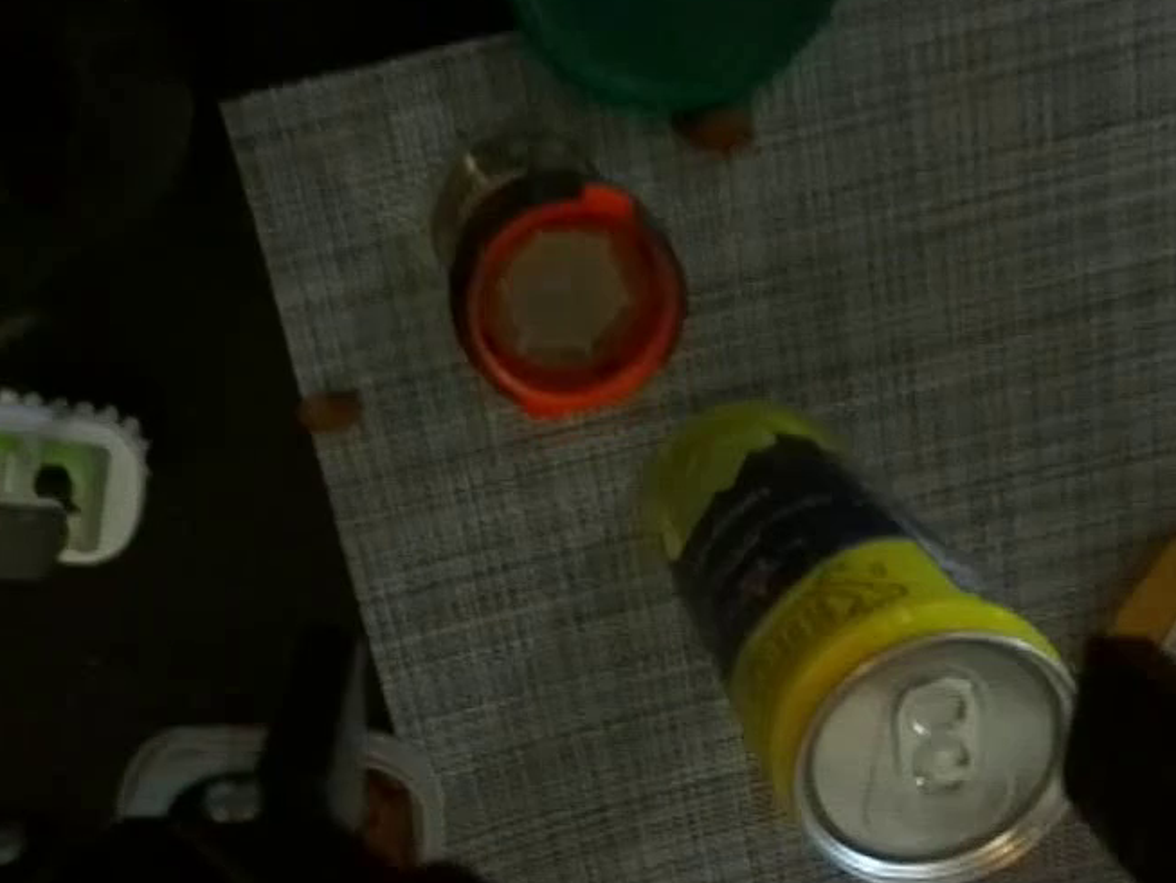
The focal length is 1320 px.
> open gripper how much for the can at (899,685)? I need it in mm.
58
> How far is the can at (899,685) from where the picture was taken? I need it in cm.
25.6
